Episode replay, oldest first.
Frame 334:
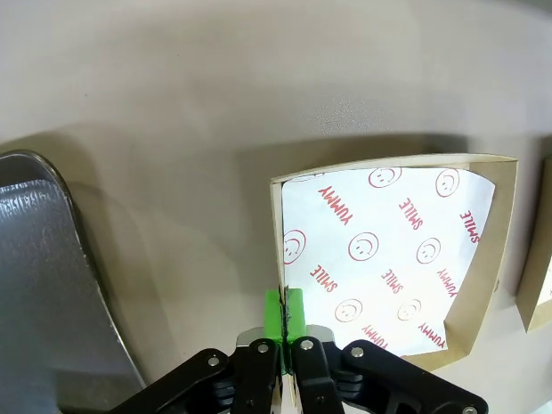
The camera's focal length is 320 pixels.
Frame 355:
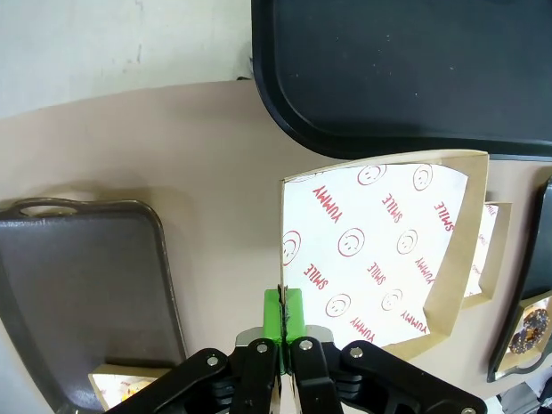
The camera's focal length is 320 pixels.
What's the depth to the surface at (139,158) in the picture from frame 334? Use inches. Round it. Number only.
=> 6
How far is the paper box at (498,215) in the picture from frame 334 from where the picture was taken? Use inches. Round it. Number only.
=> 6
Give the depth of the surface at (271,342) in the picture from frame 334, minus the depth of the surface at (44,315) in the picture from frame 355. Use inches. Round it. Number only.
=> -9
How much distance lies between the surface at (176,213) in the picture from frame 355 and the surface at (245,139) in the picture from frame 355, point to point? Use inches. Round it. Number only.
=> 4
